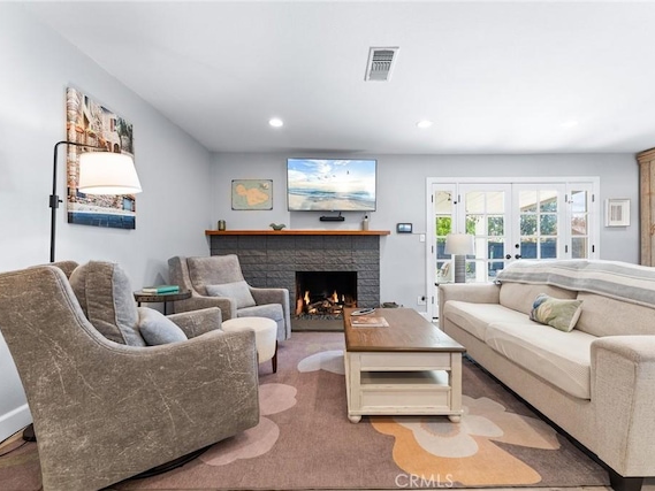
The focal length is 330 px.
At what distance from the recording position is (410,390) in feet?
5.86

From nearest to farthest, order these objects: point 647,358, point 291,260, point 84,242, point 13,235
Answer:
point 647,358, point 13,235, point 84,242, point 291,260

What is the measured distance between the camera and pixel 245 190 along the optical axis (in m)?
4.49

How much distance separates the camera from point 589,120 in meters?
3.22

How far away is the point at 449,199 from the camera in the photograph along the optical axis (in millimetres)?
4497

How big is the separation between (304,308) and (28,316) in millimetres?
3486

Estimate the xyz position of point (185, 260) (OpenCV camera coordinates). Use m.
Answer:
(-1.36, 0.14, 3.20)

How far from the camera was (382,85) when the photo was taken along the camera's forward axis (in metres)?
2.58

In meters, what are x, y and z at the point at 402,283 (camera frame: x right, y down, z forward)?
(1.03, 0.52, 4.50)

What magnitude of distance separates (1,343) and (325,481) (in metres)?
1.76

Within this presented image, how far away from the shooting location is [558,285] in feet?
8.21

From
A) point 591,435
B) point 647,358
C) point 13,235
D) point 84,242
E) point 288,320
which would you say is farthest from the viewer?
point 288,320

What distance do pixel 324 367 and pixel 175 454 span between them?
1.41m

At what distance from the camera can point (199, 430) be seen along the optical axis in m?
1.44

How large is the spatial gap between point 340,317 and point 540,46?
10.8ft

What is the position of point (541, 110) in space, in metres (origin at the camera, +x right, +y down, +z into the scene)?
(2.01, -1.26, 3.03)

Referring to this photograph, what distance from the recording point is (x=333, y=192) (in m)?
4.32

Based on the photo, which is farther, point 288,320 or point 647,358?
point 288,320

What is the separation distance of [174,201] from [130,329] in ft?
7.65

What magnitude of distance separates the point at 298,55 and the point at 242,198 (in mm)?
2563

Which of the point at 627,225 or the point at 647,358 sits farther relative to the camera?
the point at 627,225

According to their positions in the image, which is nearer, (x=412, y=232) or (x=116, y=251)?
(x=116, y=251)

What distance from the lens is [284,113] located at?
3.15 m
